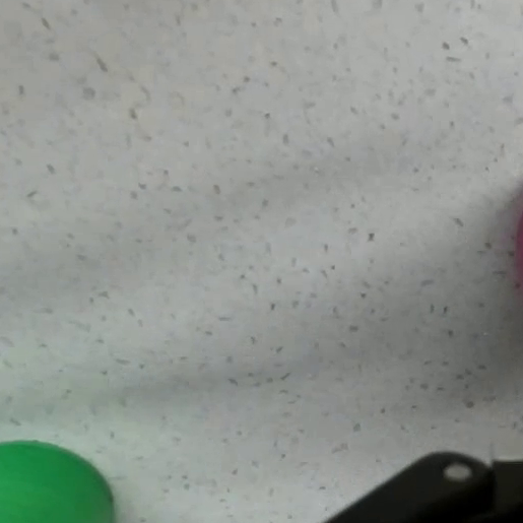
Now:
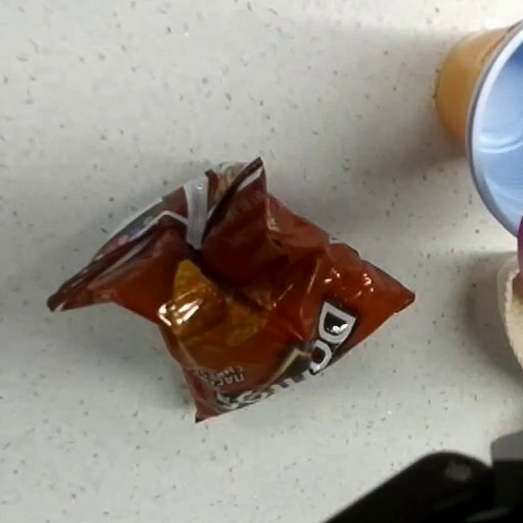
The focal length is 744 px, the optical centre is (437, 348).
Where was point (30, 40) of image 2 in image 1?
out of view
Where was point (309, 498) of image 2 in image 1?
[359, 147]
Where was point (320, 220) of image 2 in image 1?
out of view
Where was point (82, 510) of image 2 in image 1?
out of view
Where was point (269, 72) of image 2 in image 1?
out of view
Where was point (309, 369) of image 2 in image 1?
out of view
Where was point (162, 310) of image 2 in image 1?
out of view
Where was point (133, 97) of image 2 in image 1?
out of view
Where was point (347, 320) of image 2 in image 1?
out of view
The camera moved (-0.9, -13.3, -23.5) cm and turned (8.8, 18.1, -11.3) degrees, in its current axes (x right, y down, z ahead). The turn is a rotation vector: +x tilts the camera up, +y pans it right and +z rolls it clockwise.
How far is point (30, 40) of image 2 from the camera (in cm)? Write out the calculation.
Same point in image 1: out of view, so can't triangulate
Estimated depth ≈ 32.2 cm
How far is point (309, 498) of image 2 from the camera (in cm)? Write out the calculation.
Same point in image 1: (359, 147)
Lens distortion: small
With the camera's turn undone = (359, 147) rotated by (-8.8, -18.1, 11.3) degrees = (146, 219)
Shift in y = 219 - 498 = -279 px
Pixels from centre = 219 - 348 = -129 px
Depth = (focal length * move down - pixels from centre * move ahead) / shift = (744 * (-13.3) - (-129) * (-23.5)) / (-279) = (-9895.2 - 3031.5) / (-279) = -12926.7 / (-279) = 46.3 cm
